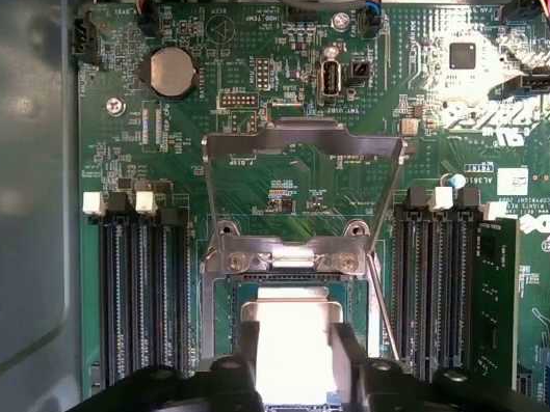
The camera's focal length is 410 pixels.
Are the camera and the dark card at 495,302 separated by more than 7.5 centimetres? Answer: Yes
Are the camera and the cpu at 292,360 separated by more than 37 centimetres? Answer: No
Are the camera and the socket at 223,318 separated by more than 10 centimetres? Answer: Yes
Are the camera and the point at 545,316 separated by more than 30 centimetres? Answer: No
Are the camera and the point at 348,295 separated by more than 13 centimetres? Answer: Yes
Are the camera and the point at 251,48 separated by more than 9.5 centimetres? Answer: Yes
